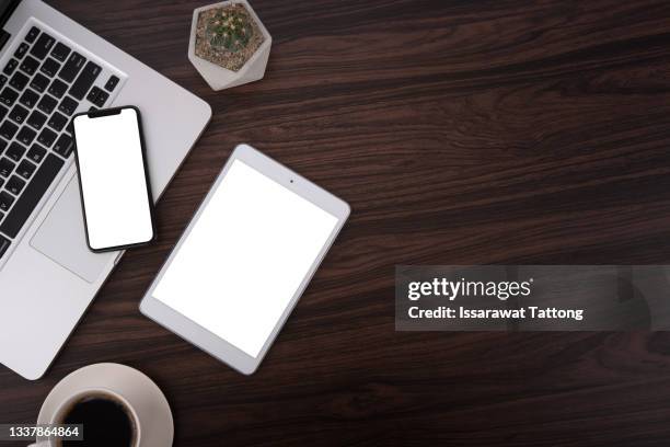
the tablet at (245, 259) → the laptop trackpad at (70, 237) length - 17.6 cm
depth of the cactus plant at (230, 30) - 102.3 cm
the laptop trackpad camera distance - 105.7 cm
